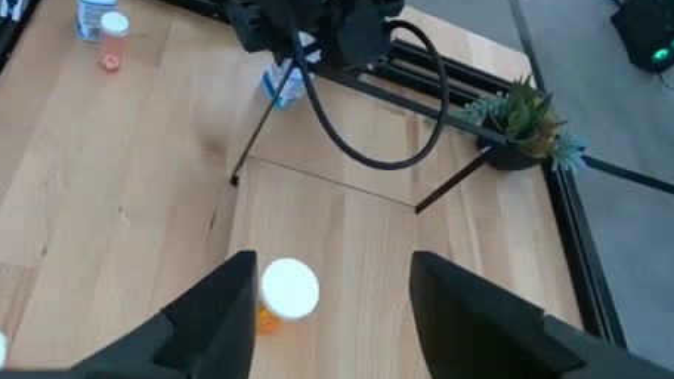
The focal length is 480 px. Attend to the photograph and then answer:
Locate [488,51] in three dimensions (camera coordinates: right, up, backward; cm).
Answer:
(26.2, 24.2, -88.1)

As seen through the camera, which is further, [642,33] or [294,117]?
[642,33]

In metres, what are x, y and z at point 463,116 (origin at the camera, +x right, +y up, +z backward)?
(0.177, 0.104, -0.713)

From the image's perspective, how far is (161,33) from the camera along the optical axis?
0.565 metres

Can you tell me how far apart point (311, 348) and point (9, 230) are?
0.277 m

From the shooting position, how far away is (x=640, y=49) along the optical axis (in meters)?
3.317

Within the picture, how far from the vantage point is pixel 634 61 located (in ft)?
10.966

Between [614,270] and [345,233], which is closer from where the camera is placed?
[345,233]

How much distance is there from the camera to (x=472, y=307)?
0.266ft

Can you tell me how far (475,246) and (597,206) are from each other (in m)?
2.005

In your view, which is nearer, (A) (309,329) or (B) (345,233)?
(A) (309,329)

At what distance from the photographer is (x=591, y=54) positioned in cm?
312.3

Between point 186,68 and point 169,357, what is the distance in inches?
21.43

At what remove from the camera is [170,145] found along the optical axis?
494 mm

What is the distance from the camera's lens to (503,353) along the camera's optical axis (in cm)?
7.2

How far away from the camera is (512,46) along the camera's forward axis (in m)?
2.751

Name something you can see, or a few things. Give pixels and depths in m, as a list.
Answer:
- orange bottle (284, 296): 0.347 m

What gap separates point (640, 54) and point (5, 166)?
148.00 inches
